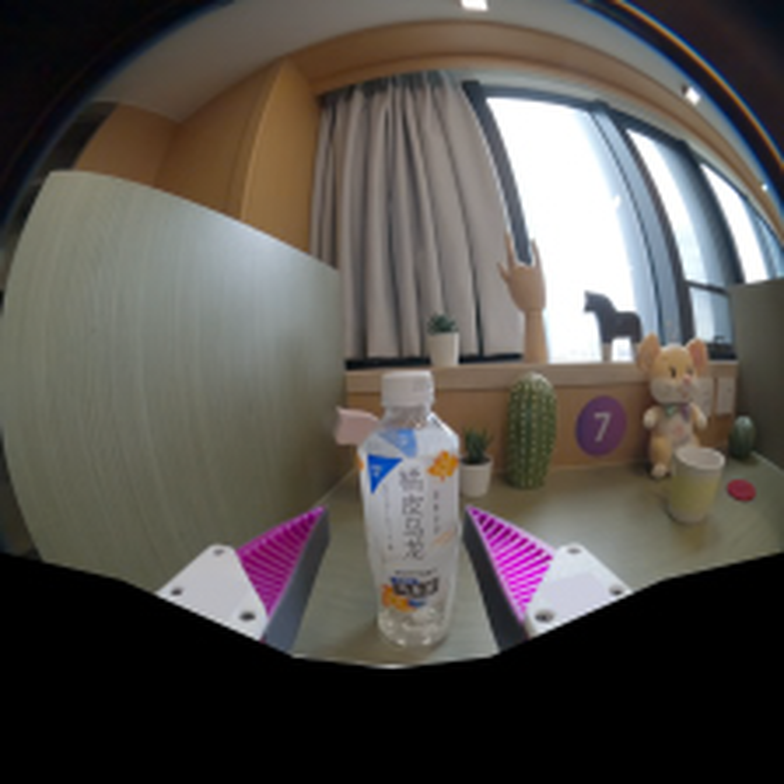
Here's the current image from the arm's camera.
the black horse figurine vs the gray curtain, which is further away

The gray curtain.

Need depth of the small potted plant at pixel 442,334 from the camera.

55.5 cm.

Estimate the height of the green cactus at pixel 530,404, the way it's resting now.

17.4 cm.

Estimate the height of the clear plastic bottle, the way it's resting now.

21.2 cm.

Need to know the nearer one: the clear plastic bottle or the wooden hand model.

The clear plastic bottle.

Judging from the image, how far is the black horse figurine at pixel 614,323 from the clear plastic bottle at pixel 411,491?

60.7 cm.

